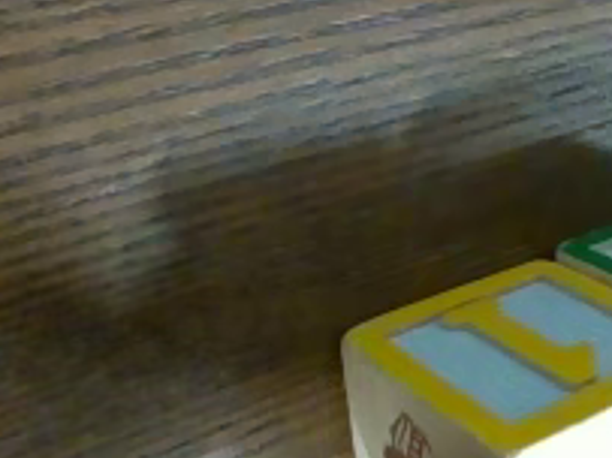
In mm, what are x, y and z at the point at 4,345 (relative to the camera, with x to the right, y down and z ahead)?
(-27, 11, 93)

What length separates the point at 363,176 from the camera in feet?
0.345

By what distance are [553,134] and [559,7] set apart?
15 millimetres

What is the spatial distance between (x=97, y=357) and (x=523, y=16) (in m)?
0.058

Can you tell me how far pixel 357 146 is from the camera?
104mm

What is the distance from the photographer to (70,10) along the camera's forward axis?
0.088 m

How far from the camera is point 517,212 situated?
0.380ft

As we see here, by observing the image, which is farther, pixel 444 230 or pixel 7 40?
pixel 444 230

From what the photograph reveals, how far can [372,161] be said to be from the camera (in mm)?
105

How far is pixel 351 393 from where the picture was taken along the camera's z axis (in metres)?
0.109

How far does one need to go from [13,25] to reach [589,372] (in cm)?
6.1

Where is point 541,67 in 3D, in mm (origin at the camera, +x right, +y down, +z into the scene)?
(27, -19, 111)

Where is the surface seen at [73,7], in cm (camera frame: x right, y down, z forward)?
(-2.0, -1.9, 8.8)

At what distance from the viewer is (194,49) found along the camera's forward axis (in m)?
0.093

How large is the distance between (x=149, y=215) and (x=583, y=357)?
45 mm

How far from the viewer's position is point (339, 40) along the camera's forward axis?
9.9 cm

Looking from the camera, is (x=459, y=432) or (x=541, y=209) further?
(x=541, y=209)

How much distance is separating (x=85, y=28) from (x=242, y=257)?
0.090ft

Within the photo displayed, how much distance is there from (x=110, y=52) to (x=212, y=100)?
0.42 inches

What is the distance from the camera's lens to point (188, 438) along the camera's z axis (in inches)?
4.11
